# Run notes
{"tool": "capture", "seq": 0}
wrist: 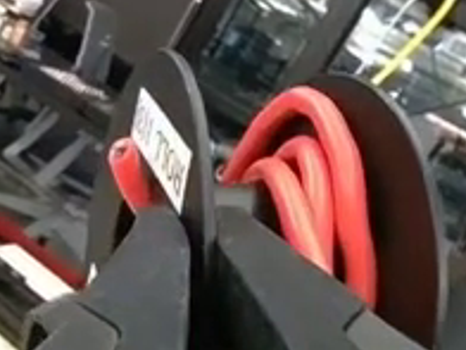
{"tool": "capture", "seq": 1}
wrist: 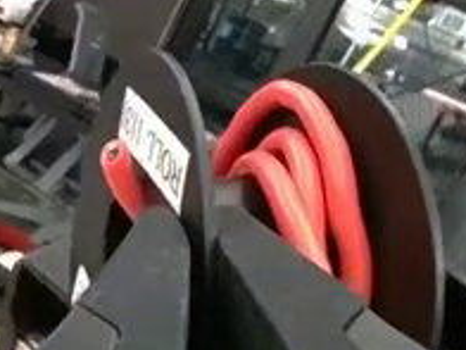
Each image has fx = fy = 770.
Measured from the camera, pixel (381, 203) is 12.6 centimetres away.
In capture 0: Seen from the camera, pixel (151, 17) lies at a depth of 351.8 centimetres.
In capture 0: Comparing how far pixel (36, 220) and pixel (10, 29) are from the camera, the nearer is pixel (10, 29).
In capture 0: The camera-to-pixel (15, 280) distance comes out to 76.8 centimetres.
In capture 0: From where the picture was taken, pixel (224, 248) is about 9.0 centimetres away.
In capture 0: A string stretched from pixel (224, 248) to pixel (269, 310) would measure 1.6 centimetres.
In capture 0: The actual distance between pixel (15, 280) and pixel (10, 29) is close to 173.3 centimetres.
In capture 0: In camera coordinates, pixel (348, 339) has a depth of 7.1 centimetres.
